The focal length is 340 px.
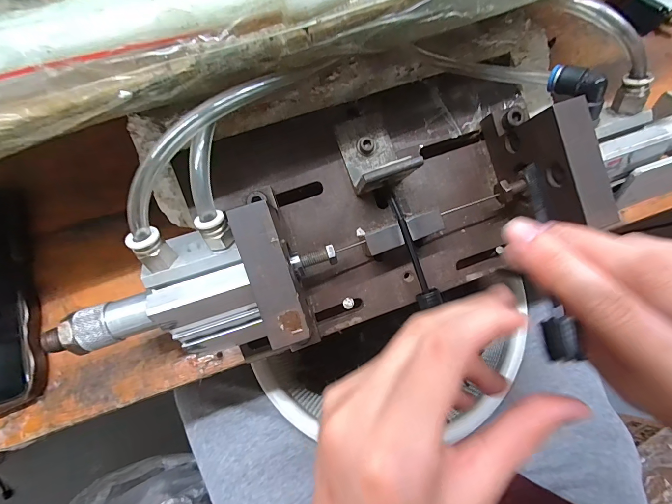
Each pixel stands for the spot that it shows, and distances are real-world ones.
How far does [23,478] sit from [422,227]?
1.20m

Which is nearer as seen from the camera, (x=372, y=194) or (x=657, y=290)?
(x=657, y=290)

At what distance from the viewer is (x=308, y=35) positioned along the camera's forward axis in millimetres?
161

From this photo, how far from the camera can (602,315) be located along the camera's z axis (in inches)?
4.54

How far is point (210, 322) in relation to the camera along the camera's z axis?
0.19m

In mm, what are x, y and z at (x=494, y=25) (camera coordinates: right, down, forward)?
(123, -174, 257)

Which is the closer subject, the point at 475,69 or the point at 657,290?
the point at 657,290

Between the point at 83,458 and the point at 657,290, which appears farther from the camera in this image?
the point at 83,458

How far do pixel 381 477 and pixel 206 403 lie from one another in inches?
14.37

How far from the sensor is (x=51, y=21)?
146 mm

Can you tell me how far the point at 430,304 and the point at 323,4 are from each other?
16.3cm

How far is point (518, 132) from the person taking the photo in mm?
203

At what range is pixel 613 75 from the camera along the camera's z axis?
314 millimetres

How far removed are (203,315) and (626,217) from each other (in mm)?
329

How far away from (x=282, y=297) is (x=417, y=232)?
0.09m

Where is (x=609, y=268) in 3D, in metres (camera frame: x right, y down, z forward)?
(0.101, 0.006, 0.118)

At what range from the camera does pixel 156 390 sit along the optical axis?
0.833ft

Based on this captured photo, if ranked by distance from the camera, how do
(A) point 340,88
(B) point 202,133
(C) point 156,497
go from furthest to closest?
(C) point 156,497 > (A) point 340,88 > (B) point 202,133

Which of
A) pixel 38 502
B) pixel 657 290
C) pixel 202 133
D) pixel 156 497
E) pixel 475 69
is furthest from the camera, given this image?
pixel 38 502

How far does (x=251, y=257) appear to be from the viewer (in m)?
0.17

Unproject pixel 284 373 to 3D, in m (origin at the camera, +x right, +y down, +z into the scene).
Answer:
(-0.062, 0.151, 0.429)

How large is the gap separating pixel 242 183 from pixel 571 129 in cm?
19.7

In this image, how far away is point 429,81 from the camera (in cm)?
23.8
